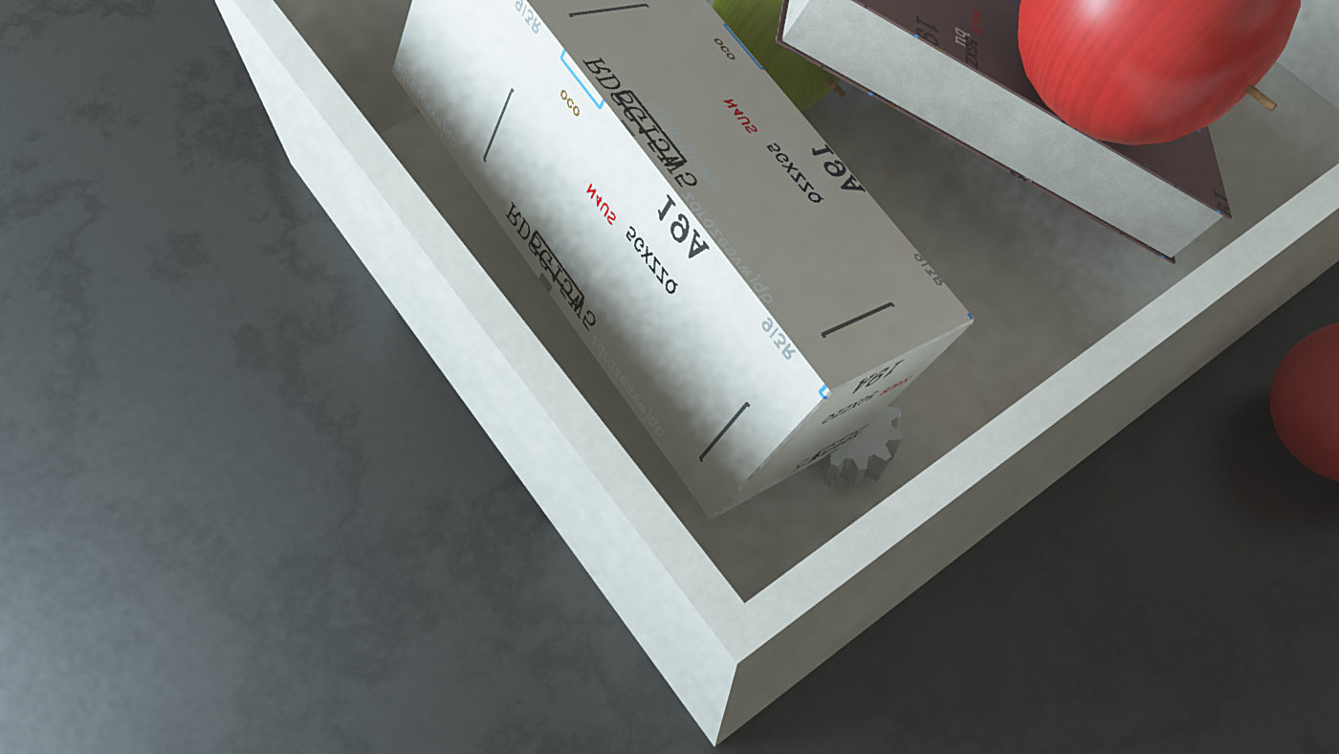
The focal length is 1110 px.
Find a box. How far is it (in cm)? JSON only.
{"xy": [683, 226], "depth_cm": 31.8}
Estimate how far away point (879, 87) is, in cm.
38.6
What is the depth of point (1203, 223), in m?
0.405
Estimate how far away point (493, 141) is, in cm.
37.3
